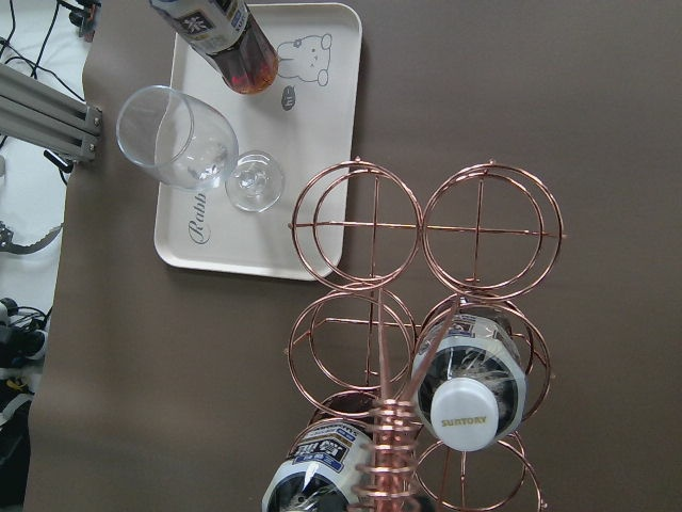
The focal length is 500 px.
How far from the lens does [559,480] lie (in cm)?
48.1

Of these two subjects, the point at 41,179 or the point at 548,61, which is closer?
the point at 548,61

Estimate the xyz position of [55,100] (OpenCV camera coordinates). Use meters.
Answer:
(-0.311, -0.172, 0.537)

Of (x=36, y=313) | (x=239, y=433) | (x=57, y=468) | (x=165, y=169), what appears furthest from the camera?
(x=36, y=313)

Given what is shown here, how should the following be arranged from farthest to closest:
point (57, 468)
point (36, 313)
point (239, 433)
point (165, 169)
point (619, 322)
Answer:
1. point (36, 313)
2. point (57, 468)
3. point (239, 433)
4. point (619, 322)
5. point (165, 169)

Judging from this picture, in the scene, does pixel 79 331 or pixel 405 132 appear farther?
pixel 79 331

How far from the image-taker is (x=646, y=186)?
0.479m

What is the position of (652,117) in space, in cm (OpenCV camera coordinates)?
(30.3, -13.7, 48.0)

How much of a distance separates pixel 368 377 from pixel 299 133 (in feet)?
0.898

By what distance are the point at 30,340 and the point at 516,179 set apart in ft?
2.070

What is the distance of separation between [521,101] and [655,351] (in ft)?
0.906

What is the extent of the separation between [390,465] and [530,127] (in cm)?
39.8

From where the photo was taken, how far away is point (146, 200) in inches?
23.13

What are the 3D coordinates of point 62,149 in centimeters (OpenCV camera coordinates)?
(-31.3, -12.2, 55.5)

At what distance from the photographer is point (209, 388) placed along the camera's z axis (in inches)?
22.03

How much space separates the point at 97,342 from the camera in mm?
591

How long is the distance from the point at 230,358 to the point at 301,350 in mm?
83

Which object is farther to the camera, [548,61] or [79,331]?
[79,331]

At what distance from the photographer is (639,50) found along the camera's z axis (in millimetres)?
486

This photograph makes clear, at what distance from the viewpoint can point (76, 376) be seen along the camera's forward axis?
59.5cm

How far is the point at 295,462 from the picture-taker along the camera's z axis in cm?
23.8

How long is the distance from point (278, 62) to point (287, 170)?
122 millimetres

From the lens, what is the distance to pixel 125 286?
0.588m
